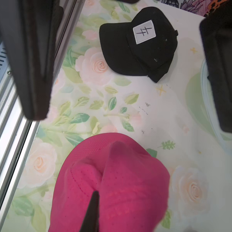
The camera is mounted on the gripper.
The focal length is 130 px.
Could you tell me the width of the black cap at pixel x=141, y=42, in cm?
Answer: 19.8 cm
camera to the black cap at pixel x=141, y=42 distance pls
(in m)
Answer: 0.331 m
